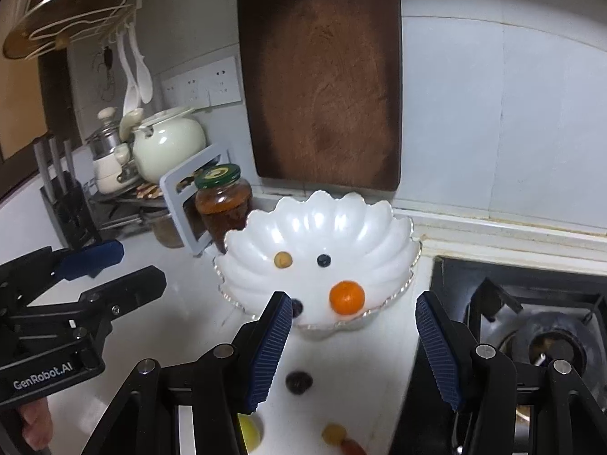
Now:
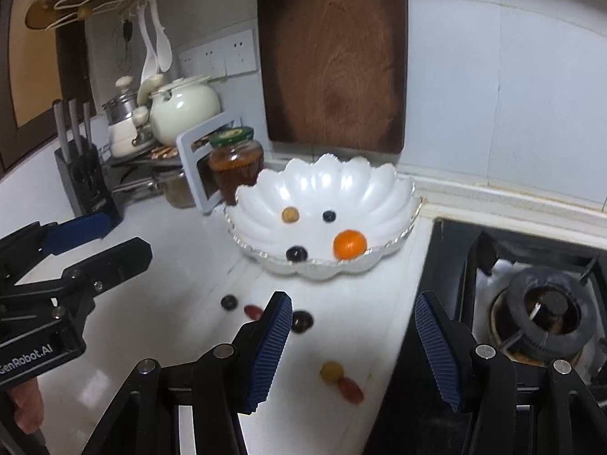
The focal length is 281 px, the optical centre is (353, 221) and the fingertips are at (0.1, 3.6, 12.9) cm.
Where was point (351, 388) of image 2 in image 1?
[353, 449]
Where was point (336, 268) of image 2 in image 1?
[334, 330]
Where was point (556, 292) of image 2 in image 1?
[562, 339]
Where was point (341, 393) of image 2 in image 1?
[344, 453]
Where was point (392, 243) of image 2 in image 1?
[391, 298]
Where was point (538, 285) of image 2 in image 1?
[544, 332]
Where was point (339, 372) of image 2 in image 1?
[341, 434]
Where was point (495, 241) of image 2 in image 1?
[499, 290]
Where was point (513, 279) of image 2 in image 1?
[519, 329]
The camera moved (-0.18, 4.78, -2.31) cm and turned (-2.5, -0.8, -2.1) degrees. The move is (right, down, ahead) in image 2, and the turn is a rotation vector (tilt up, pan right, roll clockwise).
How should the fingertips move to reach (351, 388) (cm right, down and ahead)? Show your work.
Same point in image 1: (353, 449)
Lens distortion: too large to triangulate
Depth by eye ~ 22.8 cm
Right of the camera ~ -0.2 cm
Down from the camera ~ 15.6 cm
From the fingertips = (right, down, depth) - fingertips = (-0.2, 15.6, 22.8) - (0.1, 3.6, 12.9) = (-0.3, 12.0, 9.9) cm
Between the fingers? no
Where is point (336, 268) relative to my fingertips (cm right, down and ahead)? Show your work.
Same point in image 1: (334, 330)
Lens distortion: too large to triangulate
Depth by eye ~ 30.4 cm
Right of the camera = (x - centre x) * depth / focal length = (336 - 353) * 30.4 / 281 = -1.8 cm
Down from the camera = (y - centre y) * depth / focal length = (268 - 221) * 30.4 / 281 = 5.1 cm
From the fingertips = (right, down, depth) - fingertips = (-1.8, 5.1, 30.4) - (0.1, 3.6, 12.9) = (-1.9, 1.5, 17.5) cm
Between the fingers? no
